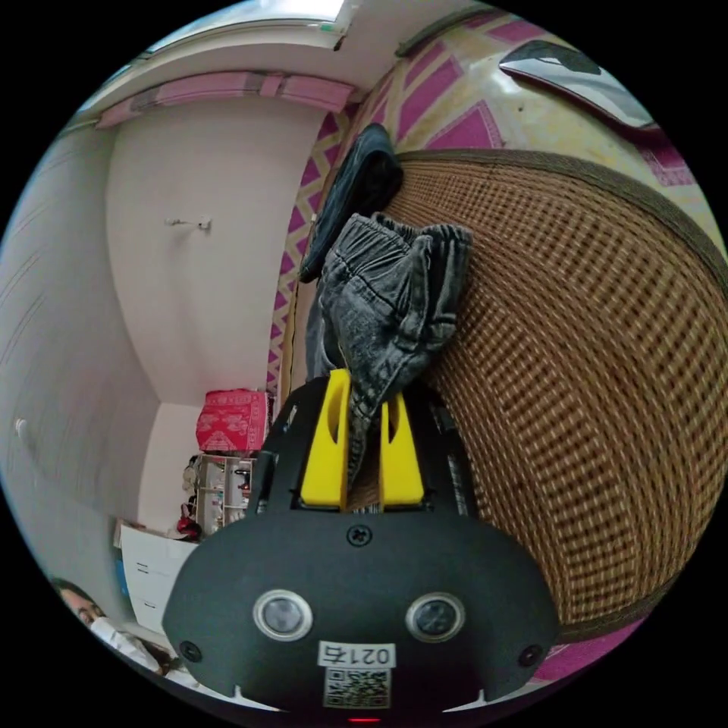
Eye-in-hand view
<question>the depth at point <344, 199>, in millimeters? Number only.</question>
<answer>282</answer>
